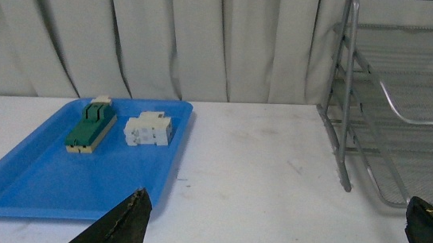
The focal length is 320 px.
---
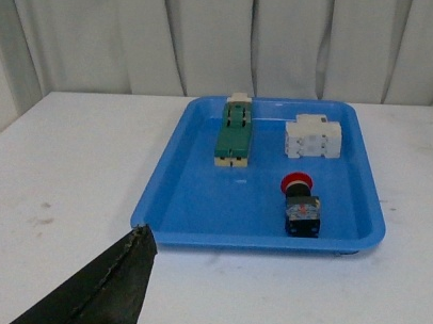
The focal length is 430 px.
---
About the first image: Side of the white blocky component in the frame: left.
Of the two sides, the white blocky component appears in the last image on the right.
